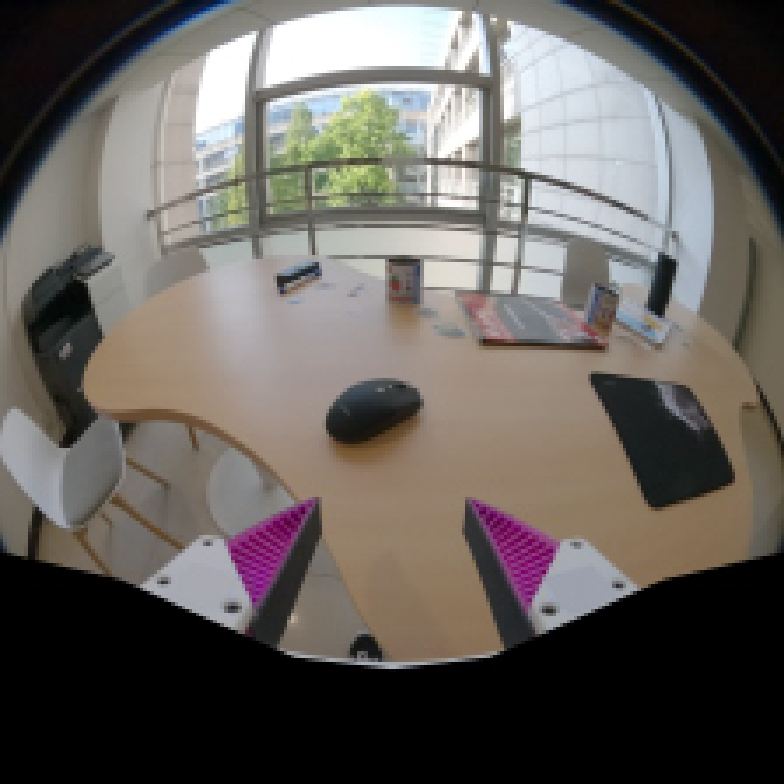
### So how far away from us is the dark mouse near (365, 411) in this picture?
roughly 31.1cm

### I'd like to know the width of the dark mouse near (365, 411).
roughly 5.2cm

